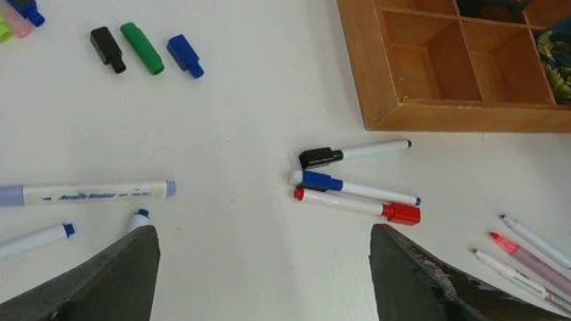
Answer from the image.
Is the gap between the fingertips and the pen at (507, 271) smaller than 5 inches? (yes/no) No
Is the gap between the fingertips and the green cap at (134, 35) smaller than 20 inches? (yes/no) Yes
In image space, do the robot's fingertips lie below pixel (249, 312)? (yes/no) No
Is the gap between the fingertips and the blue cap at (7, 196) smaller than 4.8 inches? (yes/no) No
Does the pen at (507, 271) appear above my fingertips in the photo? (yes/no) No
